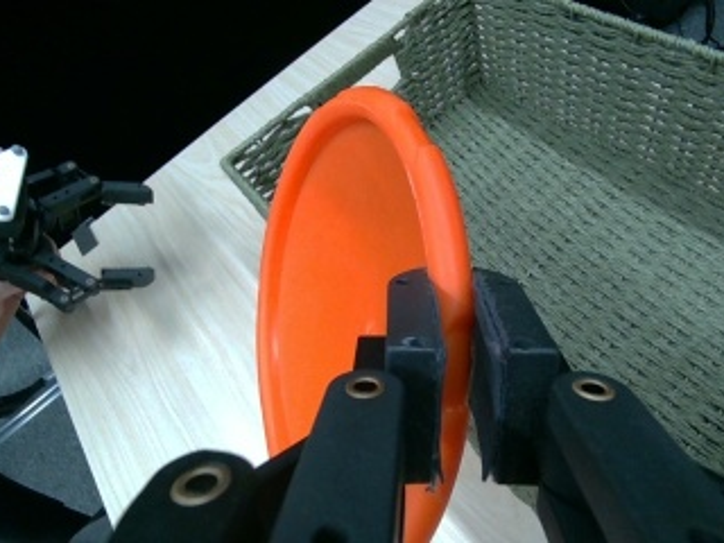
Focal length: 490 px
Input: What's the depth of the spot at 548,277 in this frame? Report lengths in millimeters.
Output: 366 millimetres
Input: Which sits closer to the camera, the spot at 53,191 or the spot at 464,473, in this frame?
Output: the spot at 464,473
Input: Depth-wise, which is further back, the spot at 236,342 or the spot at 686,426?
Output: the spot at 236,342
